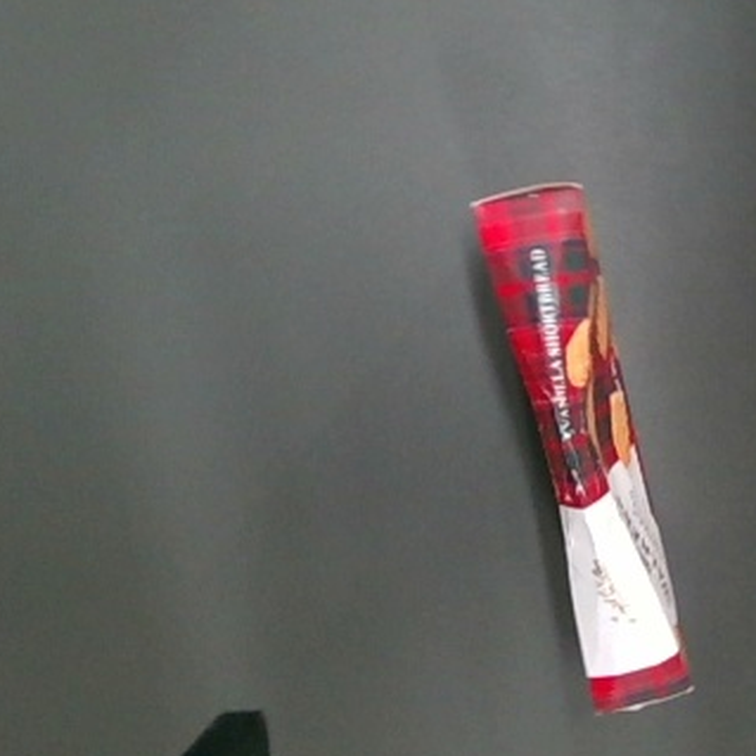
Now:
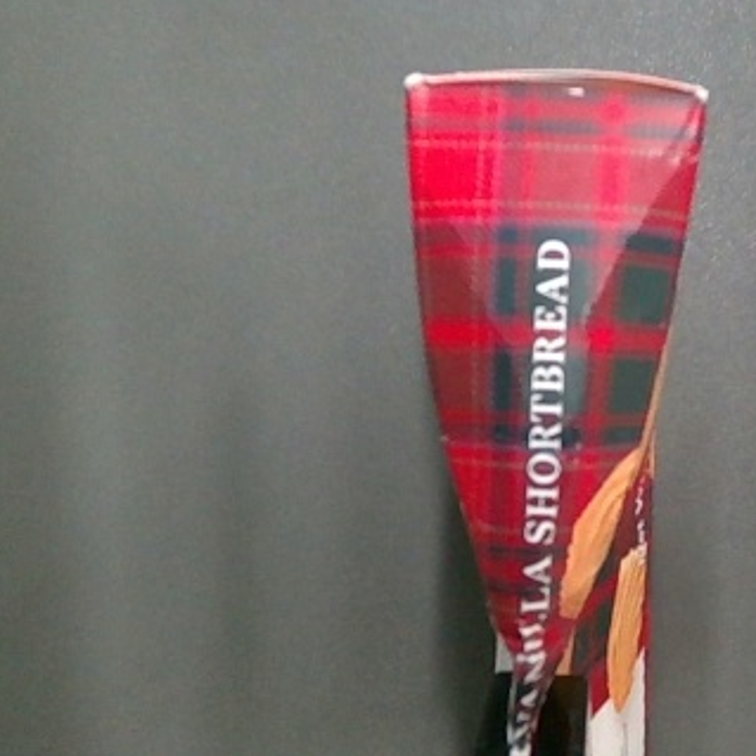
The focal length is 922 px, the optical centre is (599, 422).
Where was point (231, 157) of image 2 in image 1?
[379, 232]
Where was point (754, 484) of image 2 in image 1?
[673, 359]
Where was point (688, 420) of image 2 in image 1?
[633, 331]
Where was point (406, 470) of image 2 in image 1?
[491, 380]
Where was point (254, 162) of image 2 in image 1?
[391, 232]
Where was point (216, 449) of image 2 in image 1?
[391, 383]
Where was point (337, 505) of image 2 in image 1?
[458, 404]
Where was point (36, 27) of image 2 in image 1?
[272, 182]
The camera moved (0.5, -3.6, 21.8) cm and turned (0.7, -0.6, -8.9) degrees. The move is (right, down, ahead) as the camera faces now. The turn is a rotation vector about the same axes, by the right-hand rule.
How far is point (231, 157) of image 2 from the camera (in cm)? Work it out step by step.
In image 1: (379, 232)
Lens distortion: small
Without the rotation = (379, 232) rotated by (-0.7, 0.6, 8.9) degrees = (421, 213)
Disparity in x = 421 - 231 = 190 px
Pixels from centre = 421 - 599 = -178 px
Depth = (focal length * move right - pixels from centre * move ahead) / disparity = (922 * 0.5 - (-178) * 21.8) / 190 = (461 - (-3880.4)) / 190 = 4341.4 / 190 = 22.8 cm
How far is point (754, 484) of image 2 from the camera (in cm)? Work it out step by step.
In image 1: (673, 359)
Lens distortion: small
Without the rotation = (673, 359) rotated by (-0.7, 0.6, 8.9) degrees = (691, 383)
Disparity in y = 383 - 484 = -101 px
Pixels from centre = 383 - 422 = -39 px
Depth = (focal length * move down - pixels from centre * move ahead) / disparity = (922 * (-3.6) - (-39) * 21.8) / (-101) = (-3319.2 - (-850.2)) / (-101) = -2469 / (-101) = 24.4 cm
